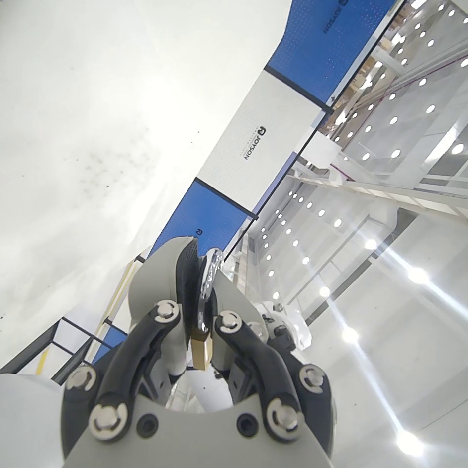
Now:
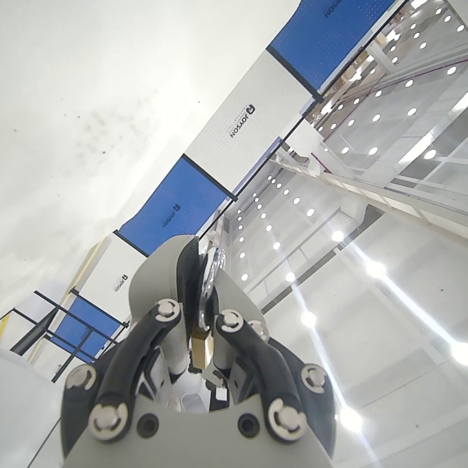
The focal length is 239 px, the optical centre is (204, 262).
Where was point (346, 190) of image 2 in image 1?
[372, 196]
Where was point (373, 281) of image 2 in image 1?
[416, 289]
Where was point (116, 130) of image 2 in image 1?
[115, 165]
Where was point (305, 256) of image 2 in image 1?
[337, 269]
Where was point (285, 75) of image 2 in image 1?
[292, 94]
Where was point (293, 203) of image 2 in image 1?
[318, 216]
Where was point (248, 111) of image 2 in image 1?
[260, 132]
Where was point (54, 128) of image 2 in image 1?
[57, 169]
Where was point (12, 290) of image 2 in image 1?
[39, 312]
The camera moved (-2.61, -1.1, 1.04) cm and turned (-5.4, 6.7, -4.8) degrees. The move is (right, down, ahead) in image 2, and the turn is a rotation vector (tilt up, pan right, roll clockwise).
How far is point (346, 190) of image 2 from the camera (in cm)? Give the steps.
Same point in image 1: (372, 196)
Lens distortion: too large to triangulate
Estimated depth ≈ 939.2 cm
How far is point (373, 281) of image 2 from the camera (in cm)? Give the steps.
Same point in image 1: (416, 289)
Lens distortion: too large to triangulate
Estimated depth ≈ 762.4 cm
